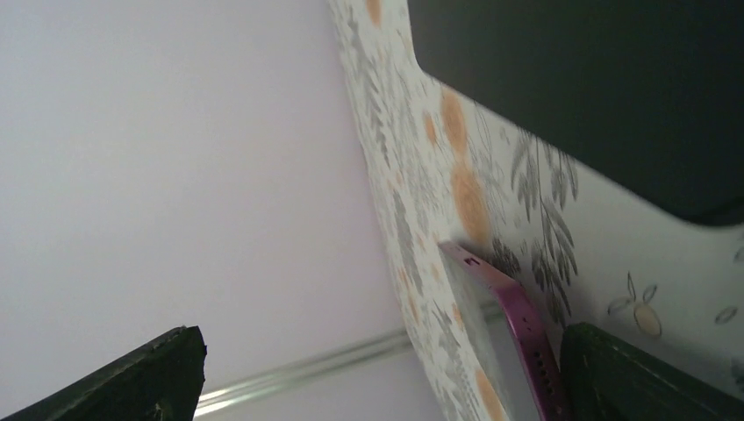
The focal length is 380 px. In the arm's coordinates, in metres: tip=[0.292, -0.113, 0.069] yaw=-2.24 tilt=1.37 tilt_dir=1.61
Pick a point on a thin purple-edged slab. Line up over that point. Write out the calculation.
Thin purple-edged slab: at (513, 320)
Spot straight below the gripper: (610, 280)
Error right in the picture ≈ 0.002 m
Error up in the picture ≈ -0.007 m
Picture right, in the arm's axes = (cos(yaw), sin(yaw)) = (cos(-2.24), sin(-2.24)) = (-0.620, -0.784)
Picture up, in the arm's axes = (-sin(yaw), cos(yaw)) = (0.784, -0.620)
Move = error right · picture right + error up · picture up = 0.002 · (-0.620, -0.784) + (-0.007) · (0.784, -0.620) = (-0.007, 0.003) m
Target = tip + move = (0.292, -0.113) + (-0.007, 0.003) = (0.285, -0.110) m
Distance to move = √((-0.007)² + 0.003²) = 0.008 m
Already lined up (within 0.02 m)? 0.008 < 0.02, so yes
